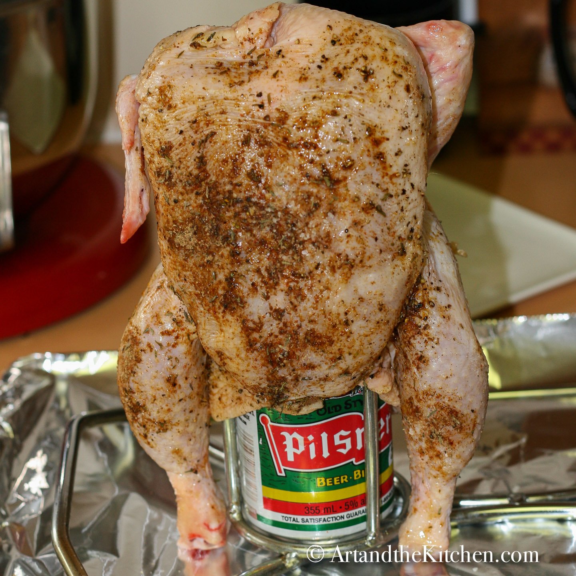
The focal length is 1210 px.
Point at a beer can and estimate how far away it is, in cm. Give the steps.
Location: (312, 469)
Endpoints: (242, 491), (391, 443)
Span in the image = √((391 − 242)² + (491 − 443)²) = 157 px
True span ≈ 6.7 cm
Distance from the camera = focal length × true span / span in the image = 1210 × 6.7 / 157 = 51.6 cm
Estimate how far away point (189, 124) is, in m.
0.453
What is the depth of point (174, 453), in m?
0.519
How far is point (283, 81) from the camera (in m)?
0.445
